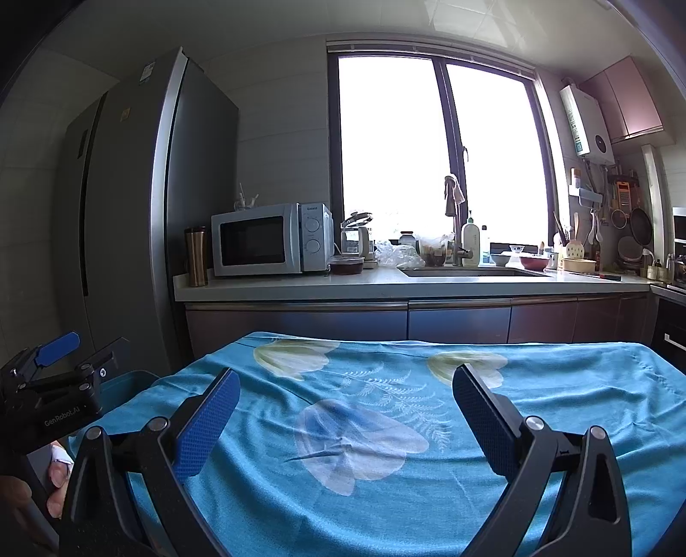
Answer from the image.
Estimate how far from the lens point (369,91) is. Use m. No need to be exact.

approx. 1.18 metres

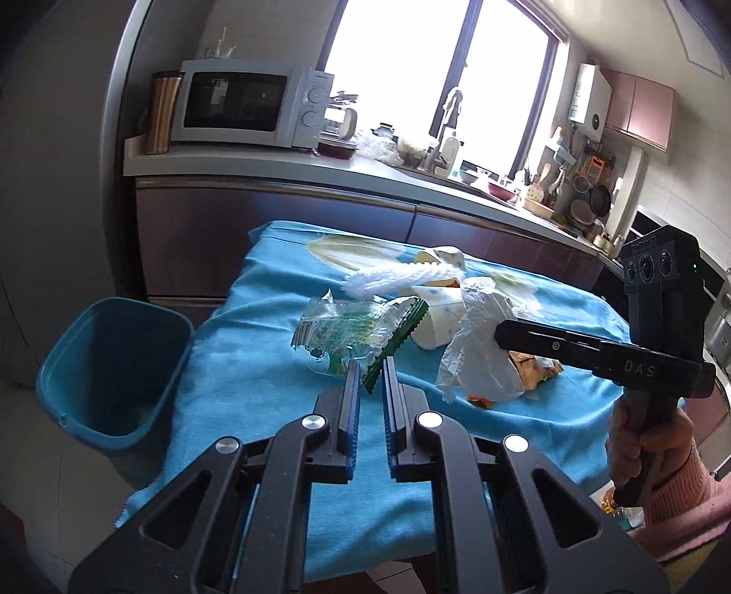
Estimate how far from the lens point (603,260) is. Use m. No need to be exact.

approx. 1.24 metres

